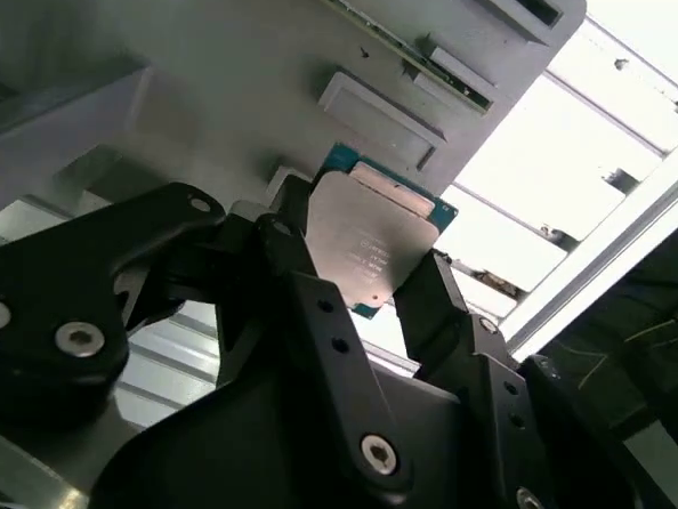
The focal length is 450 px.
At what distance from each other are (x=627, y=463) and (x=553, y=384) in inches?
0.85

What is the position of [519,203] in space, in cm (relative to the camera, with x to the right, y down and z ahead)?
(9.2, -2.6, 23.1)

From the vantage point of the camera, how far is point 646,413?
146.6 cm

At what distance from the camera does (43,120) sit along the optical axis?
0.13 meters

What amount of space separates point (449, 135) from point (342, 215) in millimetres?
88

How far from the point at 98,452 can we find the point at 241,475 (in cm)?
1.9

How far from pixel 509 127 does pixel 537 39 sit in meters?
0.05

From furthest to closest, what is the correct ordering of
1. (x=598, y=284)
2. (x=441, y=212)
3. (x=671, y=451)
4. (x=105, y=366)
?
1. (x=671, y=451)
2. (x=598, y=284)
3. (x=441, y=212)
4. (x=105, y=366)

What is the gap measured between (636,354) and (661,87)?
138.1 centimetres

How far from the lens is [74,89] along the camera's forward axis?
0.482ft

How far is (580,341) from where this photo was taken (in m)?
1.31

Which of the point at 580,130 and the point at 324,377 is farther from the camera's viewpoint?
the point at 580,130

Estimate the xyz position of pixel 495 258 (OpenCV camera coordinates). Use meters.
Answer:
(0.086, 0.002, 0.248)

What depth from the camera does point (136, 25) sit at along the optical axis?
183mm

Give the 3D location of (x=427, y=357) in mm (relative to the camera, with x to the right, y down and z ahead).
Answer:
(25, 29, 129)

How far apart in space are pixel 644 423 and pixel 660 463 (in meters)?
0.12

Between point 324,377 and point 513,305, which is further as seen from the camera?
point 513,305

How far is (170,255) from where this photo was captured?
98 mm

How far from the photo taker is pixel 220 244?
10.7cm

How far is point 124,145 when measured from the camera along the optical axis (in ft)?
0.69

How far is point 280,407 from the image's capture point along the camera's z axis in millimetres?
73

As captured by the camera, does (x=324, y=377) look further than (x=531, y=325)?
No

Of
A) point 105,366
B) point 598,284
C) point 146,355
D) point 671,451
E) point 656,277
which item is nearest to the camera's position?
point 105,366
